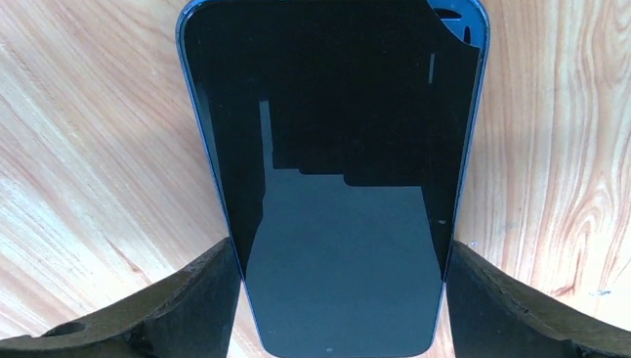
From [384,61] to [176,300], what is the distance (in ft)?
0.235

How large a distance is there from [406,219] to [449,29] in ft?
0.187

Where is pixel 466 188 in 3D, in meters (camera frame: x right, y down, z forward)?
(0.047, 0.003, 0.128)

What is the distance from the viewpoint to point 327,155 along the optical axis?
4.63 inches

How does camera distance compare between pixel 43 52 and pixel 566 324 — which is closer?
pixel 566 324

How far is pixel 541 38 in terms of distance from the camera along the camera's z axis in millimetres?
97

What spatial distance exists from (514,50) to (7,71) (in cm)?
13.4

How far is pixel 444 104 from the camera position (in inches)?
4.17

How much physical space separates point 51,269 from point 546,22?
0.198m

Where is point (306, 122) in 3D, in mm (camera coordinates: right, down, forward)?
(-2, -15, 113)

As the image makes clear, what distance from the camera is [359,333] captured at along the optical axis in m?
0.163

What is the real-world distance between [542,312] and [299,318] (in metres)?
0.098

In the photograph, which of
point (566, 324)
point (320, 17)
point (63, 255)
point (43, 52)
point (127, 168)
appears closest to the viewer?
point (566, 324)

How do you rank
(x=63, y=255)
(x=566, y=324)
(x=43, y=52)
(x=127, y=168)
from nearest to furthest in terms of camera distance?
(x=566, y=324), (x=43, y=52), (x=127, y=168), (x=63, y=255)

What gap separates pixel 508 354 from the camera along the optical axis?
0.283ft

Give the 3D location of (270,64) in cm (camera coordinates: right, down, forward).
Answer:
(-1.1, -2.8, 10.5)

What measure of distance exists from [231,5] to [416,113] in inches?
2.00

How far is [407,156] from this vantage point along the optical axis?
0.116m

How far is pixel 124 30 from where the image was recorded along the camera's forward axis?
0.110 m

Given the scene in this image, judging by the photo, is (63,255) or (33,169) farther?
(63,255)

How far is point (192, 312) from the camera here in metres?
0.096

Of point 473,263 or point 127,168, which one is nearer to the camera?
point 473,263

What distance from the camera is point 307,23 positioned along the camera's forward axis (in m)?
0.098
